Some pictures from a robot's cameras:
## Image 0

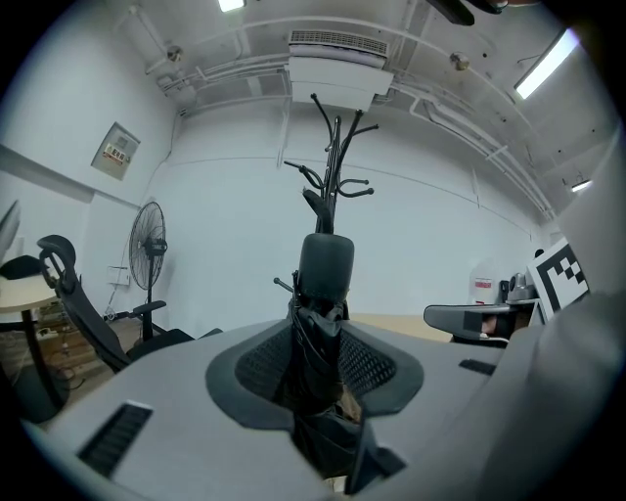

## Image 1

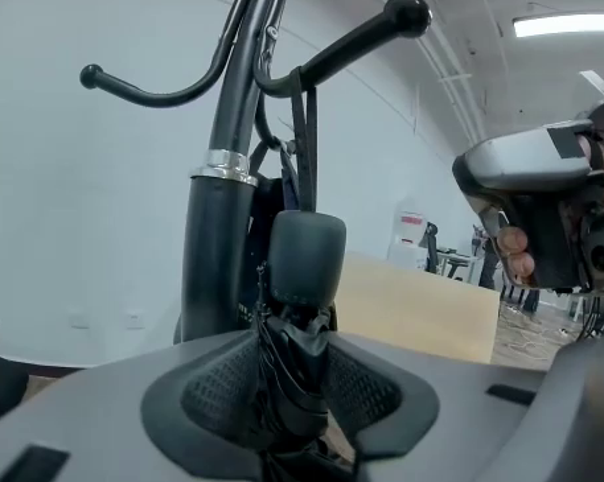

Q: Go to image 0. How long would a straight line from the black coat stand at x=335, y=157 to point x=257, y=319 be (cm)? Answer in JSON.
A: {"answer_cm": 145}
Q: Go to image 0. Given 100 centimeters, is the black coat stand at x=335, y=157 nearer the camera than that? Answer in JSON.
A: {"answer": true}
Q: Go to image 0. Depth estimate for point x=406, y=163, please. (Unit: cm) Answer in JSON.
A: {"answer_cm": 164}
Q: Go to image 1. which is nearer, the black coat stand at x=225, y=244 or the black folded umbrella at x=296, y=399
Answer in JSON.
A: {"answer": "black folded umbrella"}
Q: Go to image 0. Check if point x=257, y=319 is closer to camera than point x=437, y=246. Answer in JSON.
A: {"answer": true}
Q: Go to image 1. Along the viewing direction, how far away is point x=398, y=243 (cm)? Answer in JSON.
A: {"answer_cm": 220}
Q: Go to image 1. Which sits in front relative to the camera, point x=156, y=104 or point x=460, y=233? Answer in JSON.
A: {"answer": "point x=156, y=104"}
